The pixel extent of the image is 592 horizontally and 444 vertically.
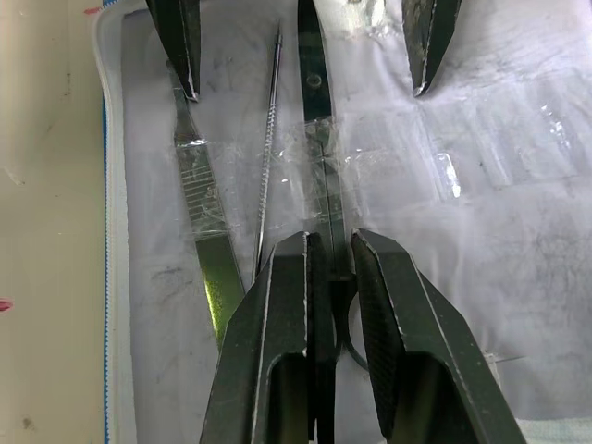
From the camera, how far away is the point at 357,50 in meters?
0.127

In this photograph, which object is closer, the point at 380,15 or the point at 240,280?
the point at 240,280

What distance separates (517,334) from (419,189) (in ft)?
0.167

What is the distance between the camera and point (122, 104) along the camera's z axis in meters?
0.128

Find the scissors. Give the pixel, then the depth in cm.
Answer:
(320, 139), 12.0 cm

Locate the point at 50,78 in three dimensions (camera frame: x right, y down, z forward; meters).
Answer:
(-0.095, -0.054, 0.137)

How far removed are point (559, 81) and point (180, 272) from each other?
0.136 meters

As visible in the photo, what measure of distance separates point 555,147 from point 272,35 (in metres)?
0.102

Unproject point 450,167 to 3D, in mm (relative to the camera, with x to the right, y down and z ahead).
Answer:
(49, -16, 116)

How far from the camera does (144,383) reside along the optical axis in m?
0.104

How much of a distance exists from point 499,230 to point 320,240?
55 millimetres

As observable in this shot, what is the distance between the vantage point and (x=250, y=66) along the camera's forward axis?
0.418 feet

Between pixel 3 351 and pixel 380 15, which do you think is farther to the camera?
pixel 380 15

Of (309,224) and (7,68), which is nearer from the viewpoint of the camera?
(309,224)

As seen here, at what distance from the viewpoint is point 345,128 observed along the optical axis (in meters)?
0.121

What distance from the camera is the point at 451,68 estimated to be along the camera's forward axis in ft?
0.403

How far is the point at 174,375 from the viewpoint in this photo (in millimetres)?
104

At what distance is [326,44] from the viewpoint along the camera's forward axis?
0.128m
